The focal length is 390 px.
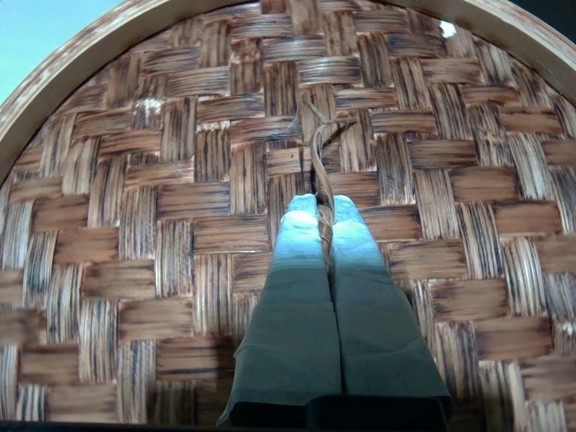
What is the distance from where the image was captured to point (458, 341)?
128 millimetres

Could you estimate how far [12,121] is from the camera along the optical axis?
140mm

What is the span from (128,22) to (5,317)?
0.12m

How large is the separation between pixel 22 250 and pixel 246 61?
0.356 feet

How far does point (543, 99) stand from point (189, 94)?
141 millimetres

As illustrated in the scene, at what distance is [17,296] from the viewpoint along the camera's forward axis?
0.13 meters

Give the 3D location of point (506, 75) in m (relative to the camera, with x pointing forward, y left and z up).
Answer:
(0.158, -0.089, 0.057)

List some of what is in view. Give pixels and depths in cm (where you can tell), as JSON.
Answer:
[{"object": "thin loop handle", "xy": [317, 155], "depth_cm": 14.5}, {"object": "woven lid", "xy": [142, 240]}]

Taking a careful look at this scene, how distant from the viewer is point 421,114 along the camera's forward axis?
0.15m

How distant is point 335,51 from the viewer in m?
0.16

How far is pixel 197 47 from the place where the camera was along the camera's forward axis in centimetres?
16.0

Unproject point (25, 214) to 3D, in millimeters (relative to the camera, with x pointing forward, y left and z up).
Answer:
(137, 93, 1)

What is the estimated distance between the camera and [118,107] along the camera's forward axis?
0.15m

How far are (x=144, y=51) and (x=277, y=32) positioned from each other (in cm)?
5.5

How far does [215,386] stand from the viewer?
0.402 feet
